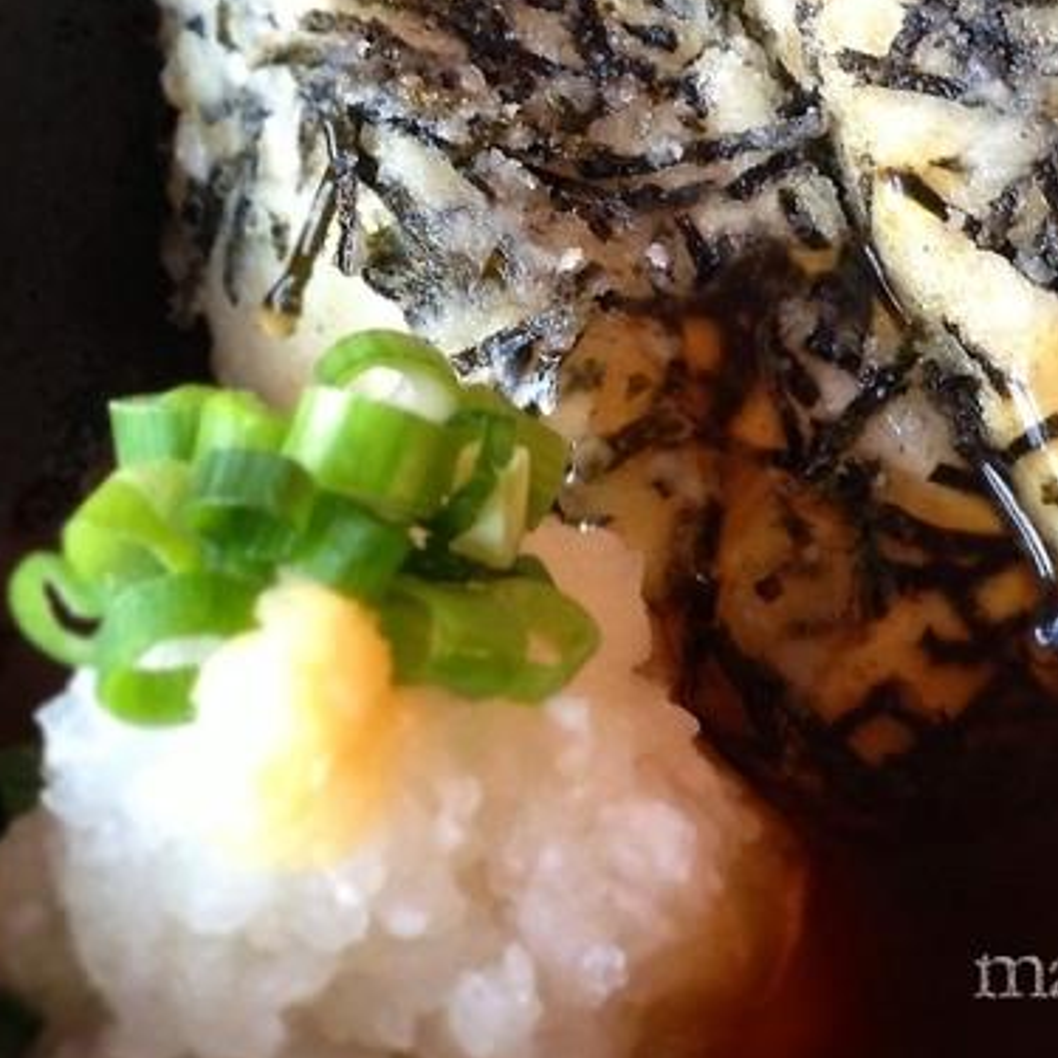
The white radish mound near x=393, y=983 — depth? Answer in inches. 7.0
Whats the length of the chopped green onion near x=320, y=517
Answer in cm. 3.0
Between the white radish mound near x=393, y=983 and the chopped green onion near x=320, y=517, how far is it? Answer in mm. 26
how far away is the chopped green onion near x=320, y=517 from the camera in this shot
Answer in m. 0.175
